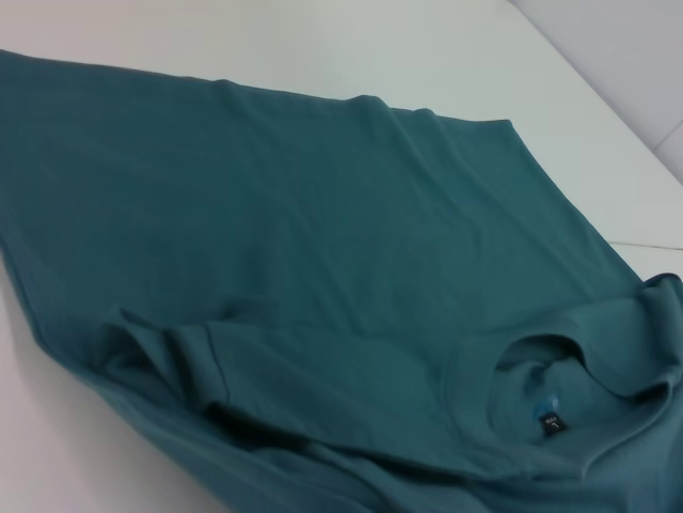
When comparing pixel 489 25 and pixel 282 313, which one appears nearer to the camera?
pixel 282 313

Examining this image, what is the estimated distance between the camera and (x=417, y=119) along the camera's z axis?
2.014ft

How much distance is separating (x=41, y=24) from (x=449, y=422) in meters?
0.356

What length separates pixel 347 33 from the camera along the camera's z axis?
677mm

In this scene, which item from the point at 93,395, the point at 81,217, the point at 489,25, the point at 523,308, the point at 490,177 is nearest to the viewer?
the point at 93,395

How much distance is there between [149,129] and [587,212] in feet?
1.477

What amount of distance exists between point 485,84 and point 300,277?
0.500 metres

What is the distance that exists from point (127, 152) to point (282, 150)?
0.118 m

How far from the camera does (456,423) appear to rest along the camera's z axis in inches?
13.82

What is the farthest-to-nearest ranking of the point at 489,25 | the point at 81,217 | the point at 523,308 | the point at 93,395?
the point at 489,25 > the point at 523,308 > the point at 81,217 > the point at 93,395

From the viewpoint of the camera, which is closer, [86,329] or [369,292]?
[86,329]

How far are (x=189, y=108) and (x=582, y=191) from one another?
44.2cm

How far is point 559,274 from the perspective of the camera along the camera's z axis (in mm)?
538

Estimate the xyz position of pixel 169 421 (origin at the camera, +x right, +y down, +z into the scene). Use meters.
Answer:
(-0.068, 0.066, 0.269)

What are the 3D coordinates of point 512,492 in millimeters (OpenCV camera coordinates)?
(90, 117, 331)

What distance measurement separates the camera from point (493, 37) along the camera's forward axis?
92.9 cm

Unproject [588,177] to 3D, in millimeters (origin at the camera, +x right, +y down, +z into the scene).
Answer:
(283, -93, 732)

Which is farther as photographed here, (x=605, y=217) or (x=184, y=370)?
(x=605, y=217)

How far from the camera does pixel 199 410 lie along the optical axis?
0.919 ft

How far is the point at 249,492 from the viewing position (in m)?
0.265

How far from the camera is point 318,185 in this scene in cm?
45.3

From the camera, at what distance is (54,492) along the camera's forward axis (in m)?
0.236

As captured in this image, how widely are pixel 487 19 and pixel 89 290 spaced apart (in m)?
0.846
